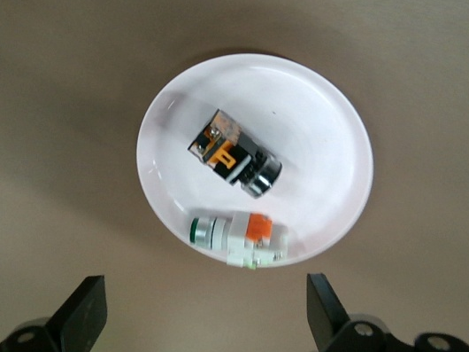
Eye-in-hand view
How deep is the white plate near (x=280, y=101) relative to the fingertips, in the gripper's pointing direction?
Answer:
10.3 cm
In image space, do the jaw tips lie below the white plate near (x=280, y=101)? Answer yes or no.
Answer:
Yes
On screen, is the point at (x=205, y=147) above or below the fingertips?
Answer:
Above
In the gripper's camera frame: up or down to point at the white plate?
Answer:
Up
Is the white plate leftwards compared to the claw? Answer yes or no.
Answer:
No
